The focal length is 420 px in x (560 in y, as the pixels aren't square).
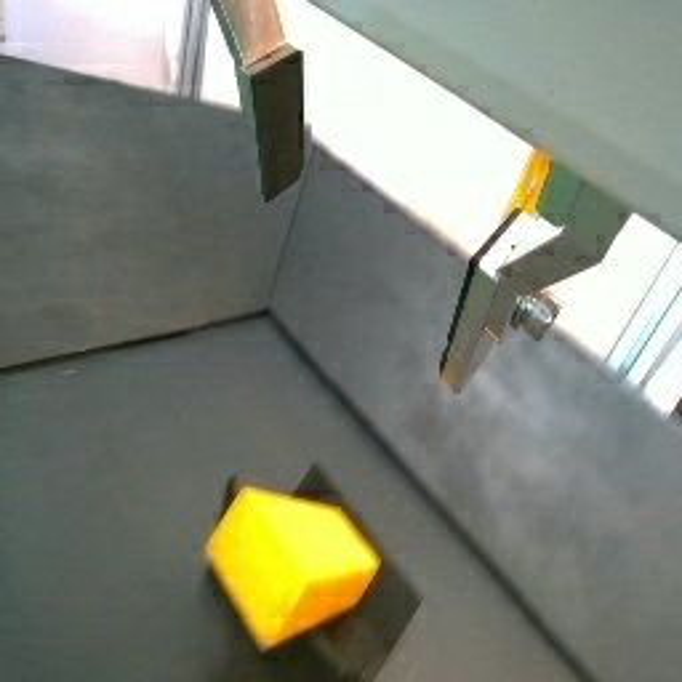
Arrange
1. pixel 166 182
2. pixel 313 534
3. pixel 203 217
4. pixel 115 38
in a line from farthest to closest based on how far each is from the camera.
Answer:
pixel 115 38 → pixel 203 217 → pixel 166 182 → pixel 313 534

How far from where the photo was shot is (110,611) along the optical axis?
265 mm

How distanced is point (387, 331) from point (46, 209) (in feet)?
1.191

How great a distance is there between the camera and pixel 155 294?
447mm

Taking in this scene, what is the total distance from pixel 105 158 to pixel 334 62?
0.467 m

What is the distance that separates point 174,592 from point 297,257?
369 mm

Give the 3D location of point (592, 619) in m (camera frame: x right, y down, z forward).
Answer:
(0.234, 0.186, 0.372)

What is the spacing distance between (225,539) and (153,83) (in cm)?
98.7

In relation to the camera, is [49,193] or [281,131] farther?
[49,193]

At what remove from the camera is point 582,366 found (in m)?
0.448

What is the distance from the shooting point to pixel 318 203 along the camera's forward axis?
1.963 feet

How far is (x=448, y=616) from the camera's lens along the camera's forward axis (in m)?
0.355

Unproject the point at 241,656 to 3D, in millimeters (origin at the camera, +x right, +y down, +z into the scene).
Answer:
(-61, 156, 275)

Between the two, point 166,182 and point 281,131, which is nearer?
point 281,131

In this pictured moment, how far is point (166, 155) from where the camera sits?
46.6cm

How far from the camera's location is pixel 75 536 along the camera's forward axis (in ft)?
0.941

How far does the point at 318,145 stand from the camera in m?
0.646

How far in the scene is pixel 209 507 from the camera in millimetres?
341

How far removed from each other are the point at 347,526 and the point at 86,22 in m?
0.918

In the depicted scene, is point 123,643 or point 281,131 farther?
point 123,643

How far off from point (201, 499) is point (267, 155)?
0.852 ft

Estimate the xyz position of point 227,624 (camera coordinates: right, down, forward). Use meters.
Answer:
(-0.072, 0.145, 0.285)

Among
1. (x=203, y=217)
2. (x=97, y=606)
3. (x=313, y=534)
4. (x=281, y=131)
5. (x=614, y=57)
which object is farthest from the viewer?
(x=203, y=217)
